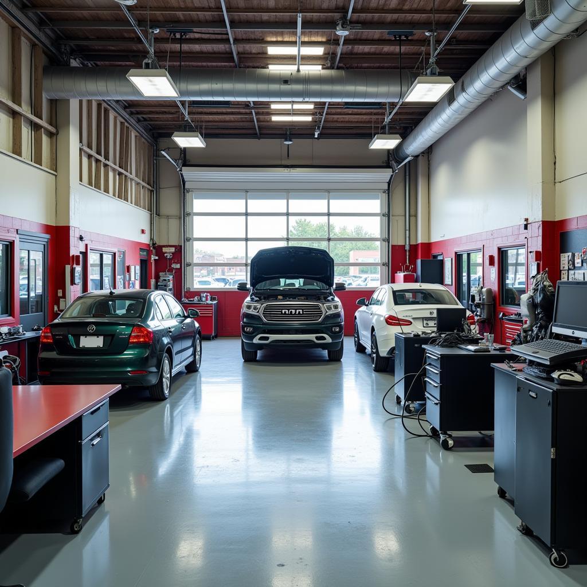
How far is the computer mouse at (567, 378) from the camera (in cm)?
273.2
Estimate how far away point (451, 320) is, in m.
5.41
